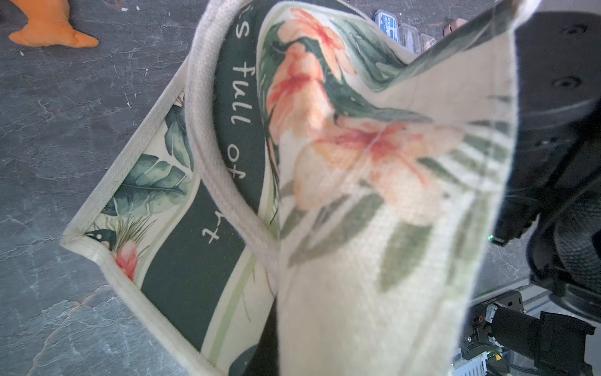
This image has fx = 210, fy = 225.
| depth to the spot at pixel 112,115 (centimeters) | 23.7 |
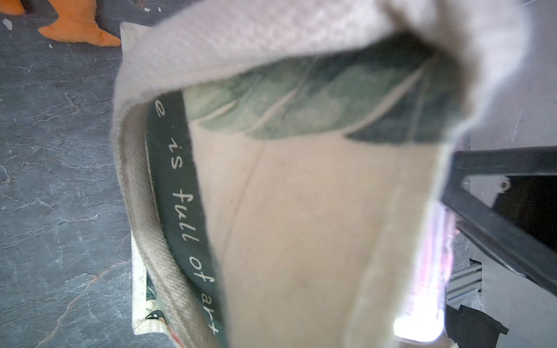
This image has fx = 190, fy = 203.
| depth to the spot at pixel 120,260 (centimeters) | 23.5 |
